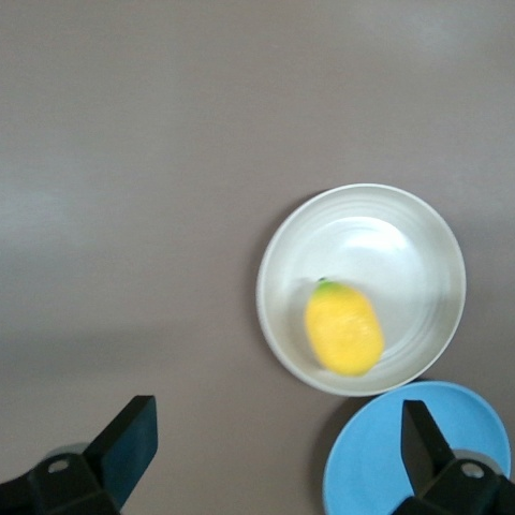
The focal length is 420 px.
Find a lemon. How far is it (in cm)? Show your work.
Location: (341, 324)
Edges: (323, 279), (361, 375)
Apparent size = √((361 − 323)² + (375 − 279)²) = 103 px
Real size ≈ 8.9 cm
Depth = focal length × real size / apparent size = 420 × 8.9 / 103 = 36.3 cm
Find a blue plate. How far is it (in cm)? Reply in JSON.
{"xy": [365, 476], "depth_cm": 42.2}
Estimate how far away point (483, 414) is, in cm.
42.6
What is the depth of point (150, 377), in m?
0.382
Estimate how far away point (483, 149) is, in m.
0.416
